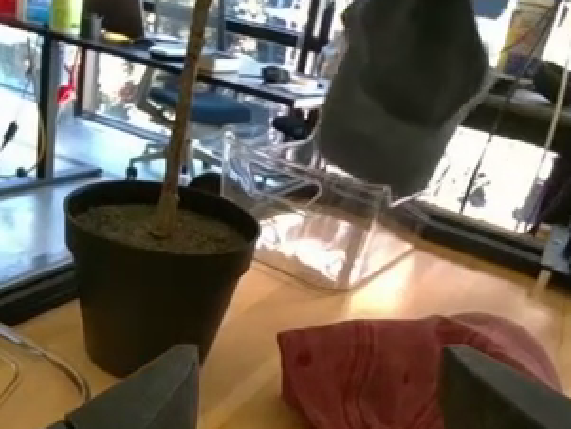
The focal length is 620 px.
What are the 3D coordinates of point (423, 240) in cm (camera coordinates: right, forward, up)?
(17.7, 79.3, -3.4)

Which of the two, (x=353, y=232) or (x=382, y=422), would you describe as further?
(x=353, y=232)

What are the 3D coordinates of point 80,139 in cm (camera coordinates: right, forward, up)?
(-118.7, 356.4, 42.9)

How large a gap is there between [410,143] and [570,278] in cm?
26.9

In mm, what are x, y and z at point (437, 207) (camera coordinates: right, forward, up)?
(202, 831, 8)

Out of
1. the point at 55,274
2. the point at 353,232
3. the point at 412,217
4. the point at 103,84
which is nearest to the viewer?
the point at 55,274

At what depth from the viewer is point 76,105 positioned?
3.821 m

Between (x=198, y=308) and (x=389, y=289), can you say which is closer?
(x=198, y=308)

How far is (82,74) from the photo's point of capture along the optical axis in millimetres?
3760

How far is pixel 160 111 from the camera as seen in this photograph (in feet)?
11.687

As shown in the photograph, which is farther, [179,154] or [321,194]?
[321,194]

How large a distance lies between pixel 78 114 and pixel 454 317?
12.400 ft

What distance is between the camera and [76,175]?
3.027 meters

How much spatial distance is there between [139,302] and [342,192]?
0.875 ft

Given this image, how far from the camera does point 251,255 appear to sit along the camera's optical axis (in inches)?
14.84

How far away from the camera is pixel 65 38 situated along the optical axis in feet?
7.578

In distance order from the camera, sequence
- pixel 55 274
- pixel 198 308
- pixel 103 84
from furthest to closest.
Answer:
1. pixel 103 84
2. pixel 55 274
3. pixel 198 308

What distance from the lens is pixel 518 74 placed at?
1.263 meters

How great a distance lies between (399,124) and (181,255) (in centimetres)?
32.1

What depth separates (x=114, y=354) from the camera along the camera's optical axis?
14.71 inches

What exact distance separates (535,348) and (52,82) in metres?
2.721

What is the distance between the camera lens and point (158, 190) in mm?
439

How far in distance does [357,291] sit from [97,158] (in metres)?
2.958
